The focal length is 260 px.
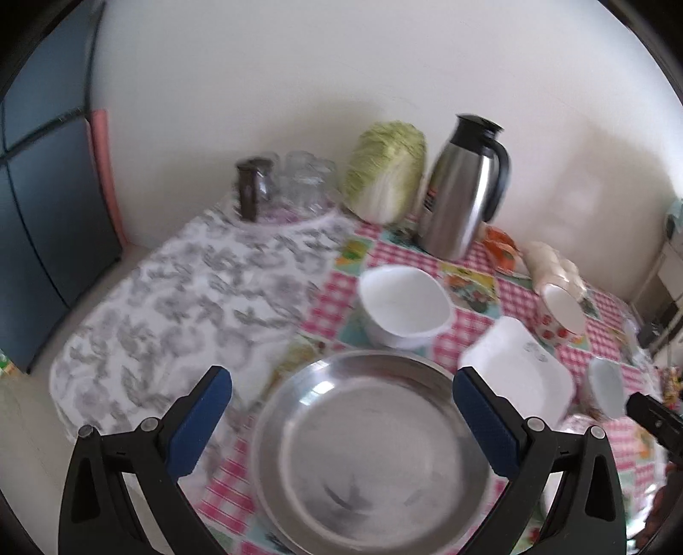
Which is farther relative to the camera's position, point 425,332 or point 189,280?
point 189,280

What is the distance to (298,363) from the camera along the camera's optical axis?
0.962 feet

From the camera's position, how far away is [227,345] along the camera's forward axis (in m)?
0.30

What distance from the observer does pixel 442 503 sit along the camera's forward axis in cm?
18.1

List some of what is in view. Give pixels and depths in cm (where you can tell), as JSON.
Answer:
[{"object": "dark cabinet", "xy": [38, 238]}, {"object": "steel pan", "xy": [366, 448], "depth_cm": 22.8}, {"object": "small white bowl", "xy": [404, 305], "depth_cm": 32.1}]

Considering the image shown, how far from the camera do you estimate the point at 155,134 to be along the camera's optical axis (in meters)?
0.65

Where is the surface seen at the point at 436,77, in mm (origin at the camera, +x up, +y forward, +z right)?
(473, 399, 210)

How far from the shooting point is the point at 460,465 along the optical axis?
21.0 centimetres

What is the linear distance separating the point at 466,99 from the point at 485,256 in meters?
0.36

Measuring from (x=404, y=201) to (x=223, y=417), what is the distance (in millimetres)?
458

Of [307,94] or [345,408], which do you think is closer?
[345,408]

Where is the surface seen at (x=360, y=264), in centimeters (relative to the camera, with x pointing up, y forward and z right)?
(4.7, 42.7, 3.2)

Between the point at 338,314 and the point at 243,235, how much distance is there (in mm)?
254

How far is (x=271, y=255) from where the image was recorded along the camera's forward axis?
0.43 meters

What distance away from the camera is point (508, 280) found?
17.59 inches

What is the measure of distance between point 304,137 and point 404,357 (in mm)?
583

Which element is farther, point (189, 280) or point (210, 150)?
point (210, 150)

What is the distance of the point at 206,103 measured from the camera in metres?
0.56
